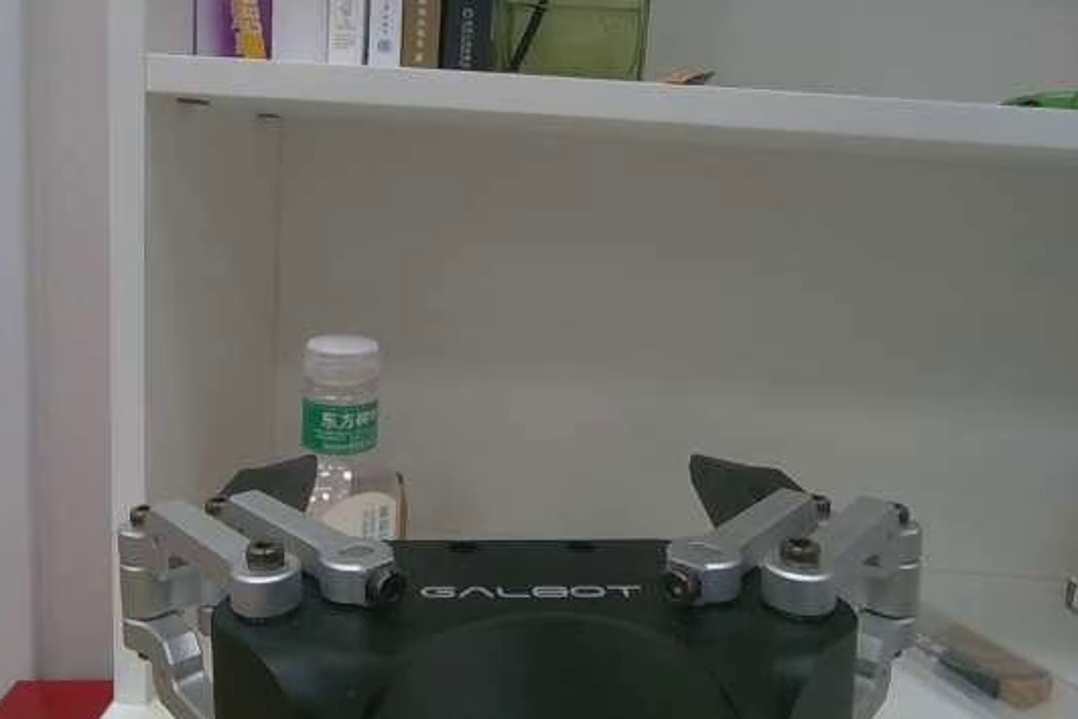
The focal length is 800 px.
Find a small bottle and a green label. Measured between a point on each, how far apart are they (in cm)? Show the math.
Small bottle: pixel (593, 27), depth ≈ 47.3 cm
Green label: pixel (335, 429), depth ≈ 41.9 cm
Difference in the image plane ≈ 27.0 cm
Depth difference = 47.3 - 41.9 = 5.4 cm
Total distance = sqrt(difference in the image plane^2 + depth difference^2) = sqrt(27.0^2 + 5.4^2) = 27.5 cm
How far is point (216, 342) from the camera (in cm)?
50.1
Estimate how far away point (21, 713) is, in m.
0.644
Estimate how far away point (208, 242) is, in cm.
47.7
